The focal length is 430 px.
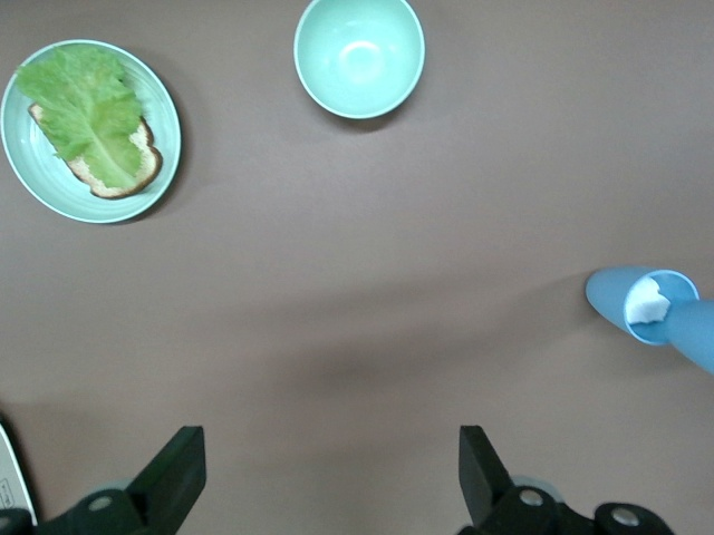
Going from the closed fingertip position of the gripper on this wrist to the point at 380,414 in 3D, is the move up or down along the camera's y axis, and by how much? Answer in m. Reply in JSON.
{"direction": "down", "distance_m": 0.122}

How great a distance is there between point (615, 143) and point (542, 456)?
1.340ft

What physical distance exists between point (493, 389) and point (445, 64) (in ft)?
1.318

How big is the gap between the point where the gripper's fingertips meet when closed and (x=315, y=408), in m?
0.414

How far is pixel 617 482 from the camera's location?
0.581 meters

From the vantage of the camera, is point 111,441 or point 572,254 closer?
point 572,254

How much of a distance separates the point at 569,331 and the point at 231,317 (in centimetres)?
42.6

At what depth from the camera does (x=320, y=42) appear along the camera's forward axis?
0.474m

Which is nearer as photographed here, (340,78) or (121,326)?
(340,78)

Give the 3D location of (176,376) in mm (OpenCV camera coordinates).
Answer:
(-235, 133, 550)

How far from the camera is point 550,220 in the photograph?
52.1cm

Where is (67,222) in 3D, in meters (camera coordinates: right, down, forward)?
(-0.353, -0.060, 0.517)

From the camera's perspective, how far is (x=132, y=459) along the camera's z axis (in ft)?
1.869

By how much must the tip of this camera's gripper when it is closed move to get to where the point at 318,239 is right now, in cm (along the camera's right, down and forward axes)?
(-4.0, -10.2, 35.8)

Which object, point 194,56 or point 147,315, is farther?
point 147,315

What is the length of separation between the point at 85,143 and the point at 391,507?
588 millimetres

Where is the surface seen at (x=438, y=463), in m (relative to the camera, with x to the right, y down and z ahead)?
(0.105, 0.254, 0.573)

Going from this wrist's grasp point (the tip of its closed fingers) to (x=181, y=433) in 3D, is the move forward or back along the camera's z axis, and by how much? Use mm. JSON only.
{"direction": "back", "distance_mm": 20}

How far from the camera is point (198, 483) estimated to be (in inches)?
5.72

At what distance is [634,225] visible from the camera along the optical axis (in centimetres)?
52.3

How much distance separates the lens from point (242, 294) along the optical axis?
0.533 meters

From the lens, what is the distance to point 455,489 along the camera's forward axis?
581mm

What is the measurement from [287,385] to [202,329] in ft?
0.419

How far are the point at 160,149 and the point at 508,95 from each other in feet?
1.343

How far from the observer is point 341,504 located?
1.913 feet
